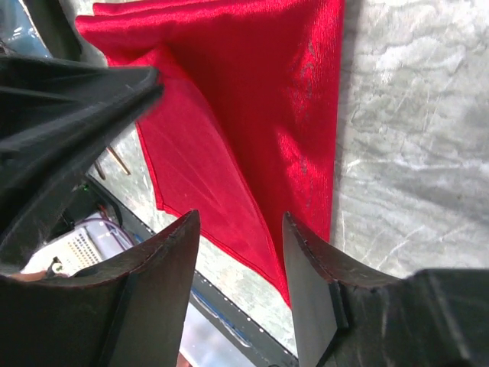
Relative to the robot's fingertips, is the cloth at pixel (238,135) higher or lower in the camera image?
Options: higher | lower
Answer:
higher
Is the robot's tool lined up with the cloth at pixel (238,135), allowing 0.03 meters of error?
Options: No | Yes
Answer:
Yes
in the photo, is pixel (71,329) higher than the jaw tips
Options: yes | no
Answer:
no
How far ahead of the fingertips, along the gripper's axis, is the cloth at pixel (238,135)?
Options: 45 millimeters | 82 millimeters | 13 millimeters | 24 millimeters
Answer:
82 millimeters
